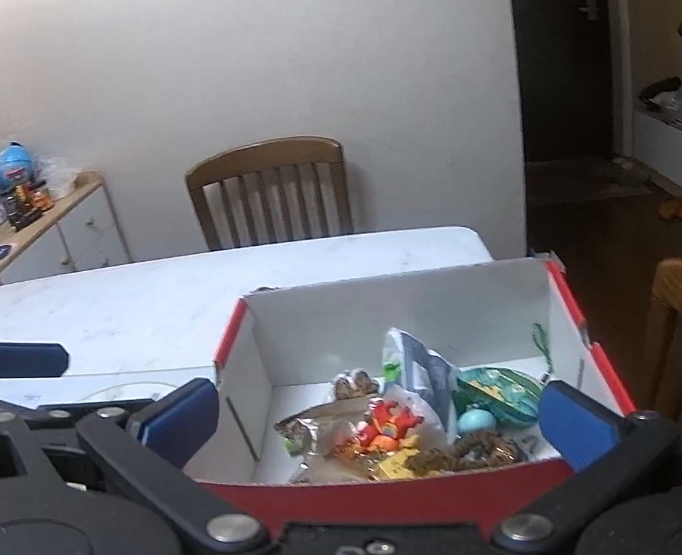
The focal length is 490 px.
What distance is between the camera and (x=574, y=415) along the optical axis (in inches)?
3.93

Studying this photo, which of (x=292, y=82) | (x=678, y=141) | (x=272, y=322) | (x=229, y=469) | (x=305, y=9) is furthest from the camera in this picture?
(x=678, y=141)

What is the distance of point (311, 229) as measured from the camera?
145.6 centimetres

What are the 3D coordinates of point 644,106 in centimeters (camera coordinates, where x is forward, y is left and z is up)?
(249.8, -183.4, 104.7)

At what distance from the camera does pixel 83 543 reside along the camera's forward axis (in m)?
0.049

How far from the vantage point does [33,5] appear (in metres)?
1.176

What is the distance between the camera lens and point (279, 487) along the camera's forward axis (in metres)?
0.254

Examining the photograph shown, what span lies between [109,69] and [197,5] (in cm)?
33.3

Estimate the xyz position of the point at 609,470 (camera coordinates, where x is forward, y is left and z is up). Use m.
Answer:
(0.066, -0.041, -0.031)

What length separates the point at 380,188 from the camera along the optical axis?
4.791 ft

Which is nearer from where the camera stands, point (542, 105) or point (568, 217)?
point (568, 217)

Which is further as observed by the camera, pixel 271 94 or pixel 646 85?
pixel 646 85

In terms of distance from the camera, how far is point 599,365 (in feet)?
0.957

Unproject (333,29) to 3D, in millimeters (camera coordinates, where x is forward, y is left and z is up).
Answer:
(1241, 31, 672)

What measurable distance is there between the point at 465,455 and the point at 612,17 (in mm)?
3144

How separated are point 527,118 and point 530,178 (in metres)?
0.399

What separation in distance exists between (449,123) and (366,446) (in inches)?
46.64

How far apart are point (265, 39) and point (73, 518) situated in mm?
1396

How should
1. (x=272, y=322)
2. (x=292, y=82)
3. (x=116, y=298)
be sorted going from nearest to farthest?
(x=272, y=322) → (x=116, y=298) → (x=292, y=82)

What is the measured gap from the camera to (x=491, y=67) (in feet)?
4.172

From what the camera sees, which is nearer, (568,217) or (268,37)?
(268,37)

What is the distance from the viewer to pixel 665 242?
196.3cm

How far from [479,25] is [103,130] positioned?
1.153 metres
